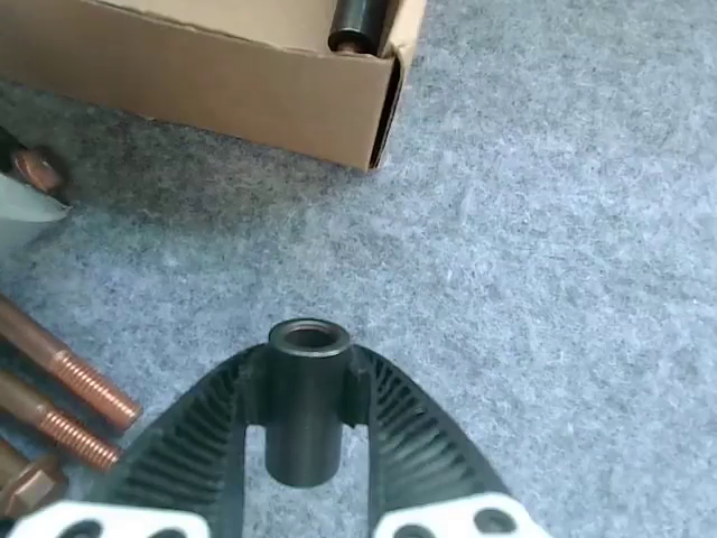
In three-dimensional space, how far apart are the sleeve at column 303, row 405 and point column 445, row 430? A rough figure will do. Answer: 3 centimetres.
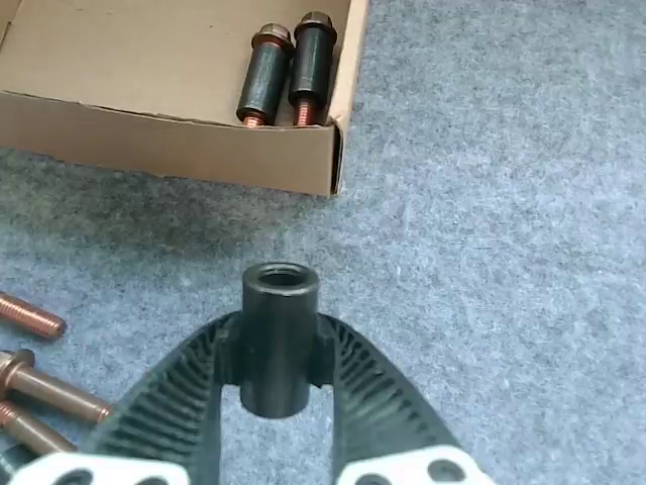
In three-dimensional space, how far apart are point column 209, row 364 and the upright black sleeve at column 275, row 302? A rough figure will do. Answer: 2 centimetres.
